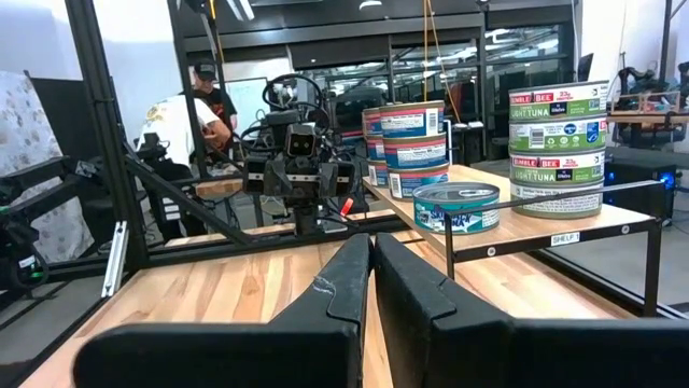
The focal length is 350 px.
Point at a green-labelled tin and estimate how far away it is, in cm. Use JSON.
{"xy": [556, 168], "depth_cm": 37.2}
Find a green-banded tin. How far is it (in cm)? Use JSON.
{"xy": [571, 135], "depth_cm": 36.8}
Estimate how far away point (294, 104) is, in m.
0.609
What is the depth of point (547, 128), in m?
0.375
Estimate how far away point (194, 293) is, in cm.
54.3
